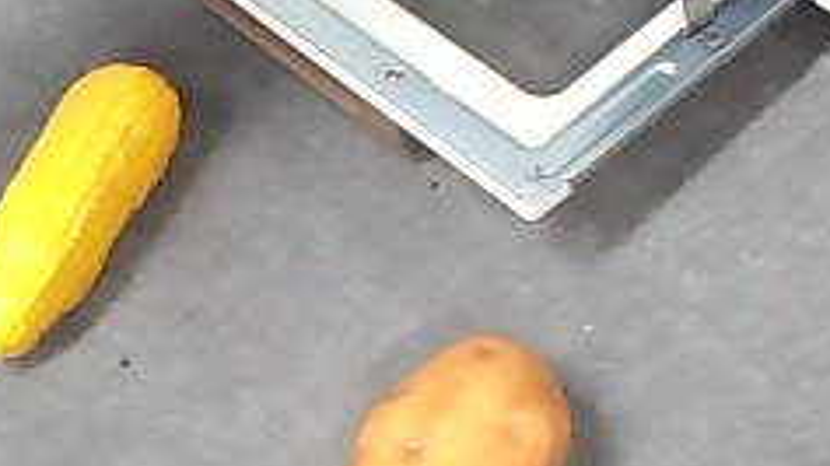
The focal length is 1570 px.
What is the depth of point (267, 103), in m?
0.648
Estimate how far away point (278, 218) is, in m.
0.617
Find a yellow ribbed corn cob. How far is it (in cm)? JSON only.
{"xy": [99, 155], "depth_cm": 59.1}
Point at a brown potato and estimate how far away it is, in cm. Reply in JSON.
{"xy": [457, 460], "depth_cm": 49.7}
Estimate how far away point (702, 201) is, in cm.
60.4
